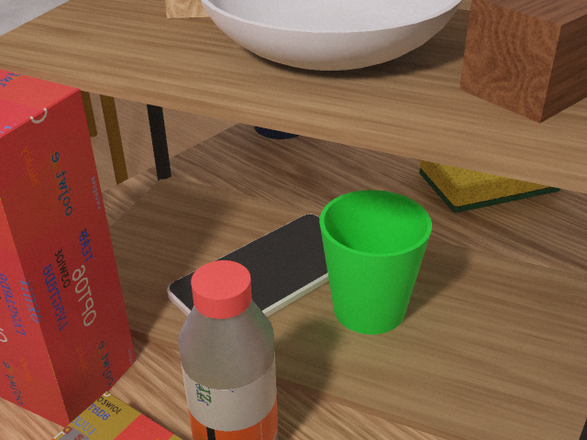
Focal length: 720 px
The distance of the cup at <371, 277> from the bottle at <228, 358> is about 13 cm.
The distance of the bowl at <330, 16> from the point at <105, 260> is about 21 cm.
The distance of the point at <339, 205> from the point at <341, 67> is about 14 cm.
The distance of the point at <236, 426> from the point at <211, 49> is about 22 cm.
